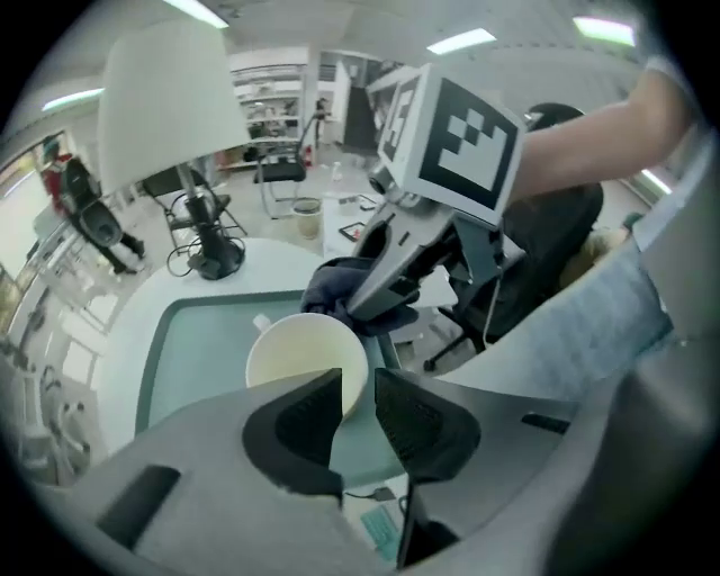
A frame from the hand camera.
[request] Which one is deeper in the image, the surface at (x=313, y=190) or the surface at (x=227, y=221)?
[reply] the surface at (x=313, y=190)
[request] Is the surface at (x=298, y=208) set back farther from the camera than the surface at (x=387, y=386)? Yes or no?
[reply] yes
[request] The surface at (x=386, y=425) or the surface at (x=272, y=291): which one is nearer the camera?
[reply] the surface at (x=386, y=425)
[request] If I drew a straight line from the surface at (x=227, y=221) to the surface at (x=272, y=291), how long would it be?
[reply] 163.3 cm
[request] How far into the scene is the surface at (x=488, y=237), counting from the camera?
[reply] 9.1 cm
